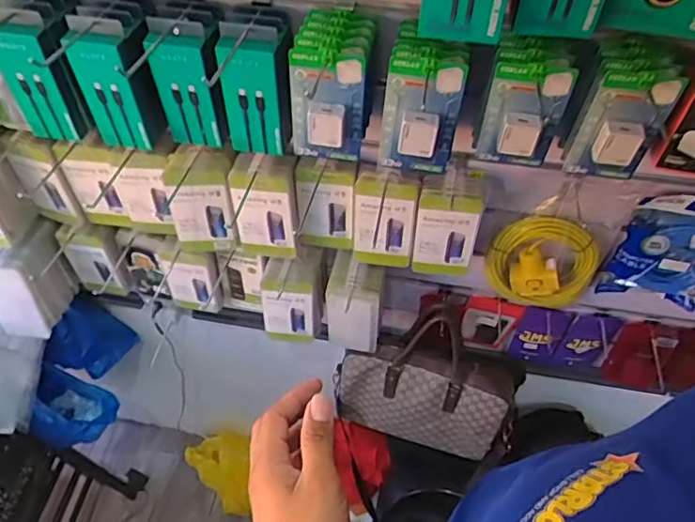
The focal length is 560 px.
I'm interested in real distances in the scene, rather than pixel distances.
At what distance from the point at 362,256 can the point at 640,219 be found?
0.415 m

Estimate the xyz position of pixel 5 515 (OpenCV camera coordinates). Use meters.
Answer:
(-0.802, 0.598, 1.316)

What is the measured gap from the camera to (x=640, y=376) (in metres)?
1.074

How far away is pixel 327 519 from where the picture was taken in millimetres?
360

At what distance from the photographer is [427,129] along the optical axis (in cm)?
62.3

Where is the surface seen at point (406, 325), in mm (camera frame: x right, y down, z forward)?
(122, 133, 1163)

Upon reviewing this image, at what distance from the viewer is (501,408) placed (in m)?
1.067

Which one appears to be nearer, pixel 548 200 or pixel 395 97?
pixel 395 97

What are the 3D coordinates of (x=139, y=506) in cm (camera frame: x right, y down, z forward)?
(-64.9, 76.6, 175.3)

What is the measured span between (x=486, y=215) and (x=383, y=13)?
343 millimetres

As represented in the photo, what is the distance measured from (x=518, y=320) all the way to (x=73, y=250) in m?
0.822

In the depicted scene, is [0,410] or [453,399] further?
[0,410]

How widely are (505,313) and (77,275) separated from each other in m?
0.814

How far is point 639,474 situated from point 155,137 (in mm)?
684

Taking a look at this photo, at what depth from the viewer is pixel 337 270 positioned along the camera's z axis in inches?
37.24

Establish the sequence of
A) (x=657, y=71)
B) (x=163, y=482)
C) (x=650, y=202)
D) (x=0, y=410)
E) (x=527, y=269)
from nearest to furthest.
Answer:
(x=657, y=71) < (x=650, y=202) < (x=527, y=269) < (x=0, y=410) < (x=163, y=482)

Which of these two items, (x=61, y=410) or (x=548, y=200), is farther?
(x=61, y=410)

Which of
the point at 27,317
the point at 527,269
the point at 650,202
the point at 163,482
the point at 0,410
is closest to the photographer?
the point at 650,202

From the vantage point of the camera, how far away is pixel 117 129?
74.0 centimetres

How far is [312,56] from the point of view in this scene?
23.80 inches

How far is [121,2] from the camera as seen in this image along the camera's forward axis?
2.212 feet

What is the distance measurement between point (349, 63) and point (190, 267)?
1.746 ft

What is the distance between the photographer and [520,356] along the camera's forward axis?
3.652 feet
